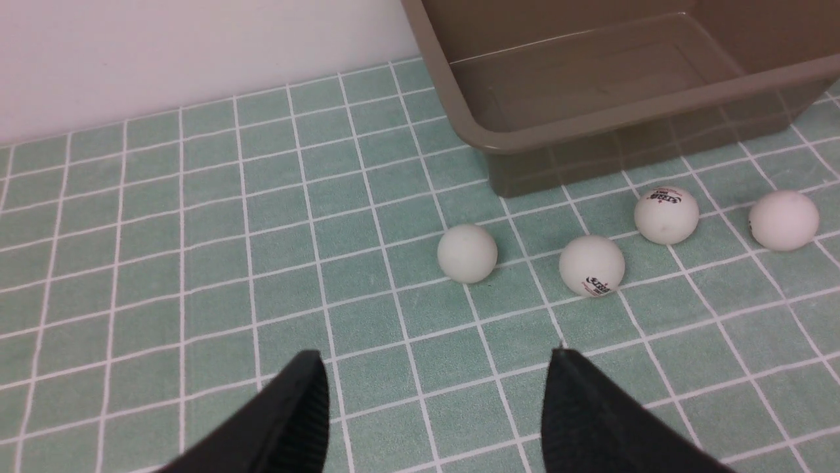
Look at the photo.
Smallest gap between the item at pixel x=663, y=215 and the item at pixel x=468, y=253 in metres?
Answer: 0.096 meters
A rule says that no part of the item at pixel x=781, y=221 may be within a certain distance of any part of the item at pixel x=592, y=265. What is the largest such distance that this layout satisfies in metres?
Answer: 0.098 meters
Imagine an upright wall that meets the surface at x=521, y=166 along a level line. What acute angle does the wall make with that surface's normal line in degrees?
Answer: 74°
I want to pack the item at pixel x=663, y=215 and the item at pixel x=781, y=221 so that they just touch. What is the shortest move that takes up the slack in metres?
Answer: 0.039 meters
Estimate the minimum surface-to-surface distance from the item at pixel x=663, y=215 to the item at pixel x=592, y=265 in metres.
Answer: 0.035 meters
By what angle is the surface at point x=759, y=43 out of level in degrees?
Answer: 88°
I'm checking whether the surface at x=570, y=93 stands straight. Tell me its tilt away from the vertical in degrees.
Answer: 89°
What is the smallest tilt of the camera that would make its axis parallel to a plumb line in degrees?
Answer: 37°
